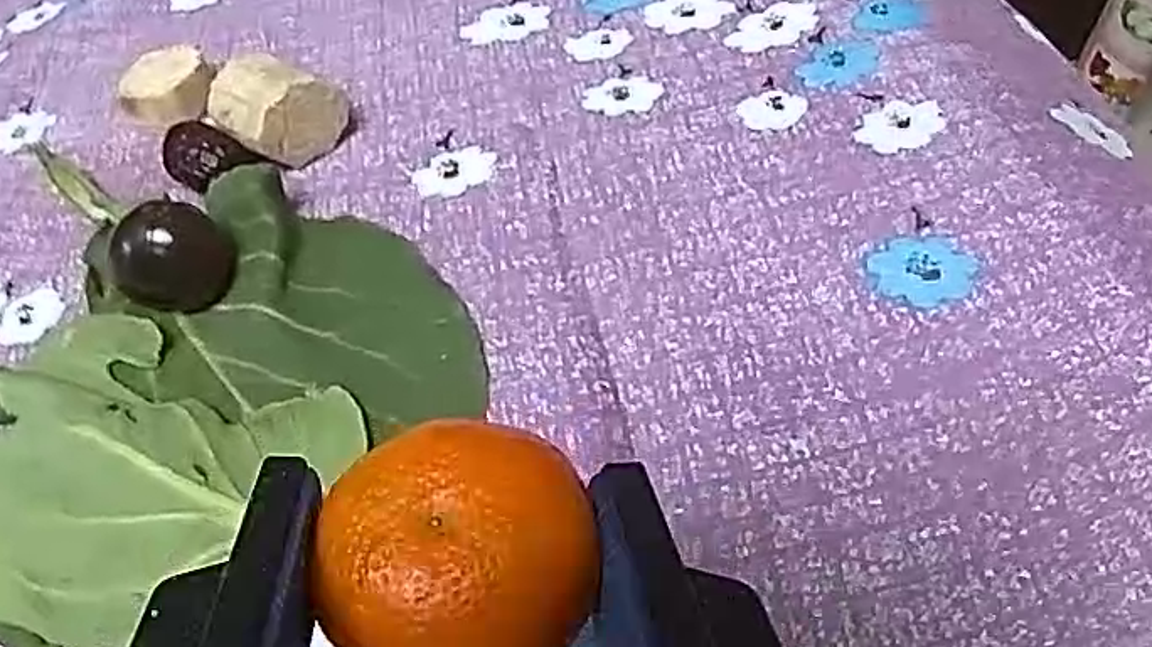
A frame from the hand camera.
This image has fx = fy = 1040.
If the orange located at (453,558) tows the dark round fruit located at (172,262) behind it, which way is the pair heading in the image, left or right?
right

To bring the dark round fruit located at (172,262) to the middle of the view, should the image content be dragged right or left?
right

